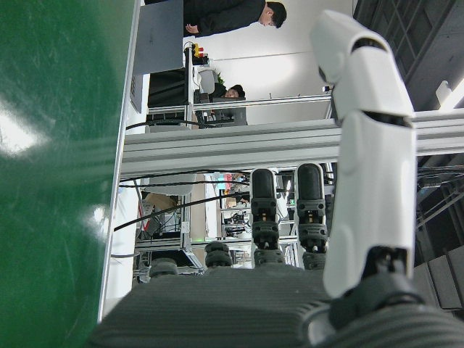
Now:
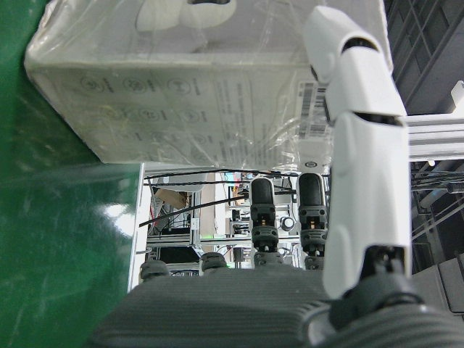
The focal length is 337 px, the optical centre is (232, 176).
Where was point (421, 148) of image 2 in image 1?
hidden
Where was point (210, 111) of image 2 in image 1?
moved
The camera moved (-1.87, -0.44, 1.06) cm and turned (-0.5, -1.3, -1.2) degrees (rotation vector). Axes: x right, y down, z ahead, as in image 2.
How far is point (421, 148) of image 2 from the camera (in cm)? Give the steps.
Match in image 1: hidden, so can't triangulate
Estimated depth ~ 45.5 cm
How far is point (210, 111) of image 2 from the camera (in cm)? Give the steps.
Match in image 1: it moved, so can't triangulate
Estimated depth ~ 15.3 cm
